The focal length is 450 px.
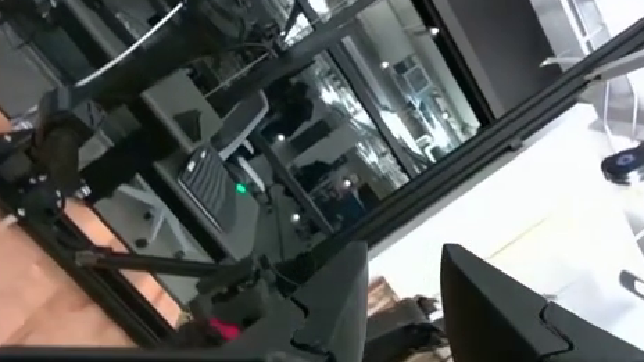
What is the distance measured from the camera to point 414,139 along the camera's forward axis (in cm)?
361.9

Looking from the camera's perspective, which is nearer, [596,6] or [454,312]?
[454,312]

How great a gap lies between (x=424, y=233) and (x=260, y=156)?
141.7 centimetres

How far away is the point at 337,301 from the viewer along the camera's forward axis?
0.239ft

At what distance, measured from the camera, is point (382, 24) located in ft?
11.478

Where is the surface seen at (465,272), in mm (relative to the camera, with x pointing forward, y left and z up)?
(85, -28, -18)

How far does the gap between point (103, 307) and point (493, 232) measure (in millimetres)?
3019

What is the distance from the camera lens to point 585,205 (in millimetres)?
3133

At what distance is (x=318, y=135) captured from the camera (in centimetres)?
363.3

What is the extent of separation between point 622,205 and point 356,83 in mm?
2205

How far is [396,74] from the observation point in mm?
3558

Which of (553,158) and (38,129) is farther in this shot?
(553,158)

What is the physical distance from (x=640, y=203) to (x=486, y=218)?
112.5 cm

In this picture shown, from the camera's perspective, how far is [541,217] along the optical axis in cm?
318.4

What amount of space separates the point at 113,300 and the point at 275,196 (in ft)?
9.757

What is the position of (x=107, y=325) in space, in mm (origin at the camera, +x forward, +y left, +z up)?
(680, 311, -211)

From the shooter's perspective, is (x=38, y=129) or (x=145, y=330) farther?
(x=145, y=330)

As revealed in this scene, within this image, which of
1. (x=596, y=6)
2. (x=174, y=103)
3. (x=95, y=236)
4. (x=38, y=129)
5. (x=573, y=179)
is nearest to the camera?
(x=38, y=129)

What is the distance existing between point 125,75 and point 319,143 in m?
3.026

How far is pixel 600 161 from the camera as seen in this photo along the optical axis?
299.7 centimetres

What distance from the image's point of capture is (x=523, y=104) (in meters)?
0.684

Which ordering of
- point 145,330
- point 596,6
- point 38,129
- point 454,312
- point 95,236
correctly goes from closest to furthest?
point 454,312, point 38,129, point 145,330, point 95,236, point 596,6

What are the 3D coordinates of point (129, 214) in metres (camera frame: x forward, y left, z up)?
(2.864, 1.174, -0.205)
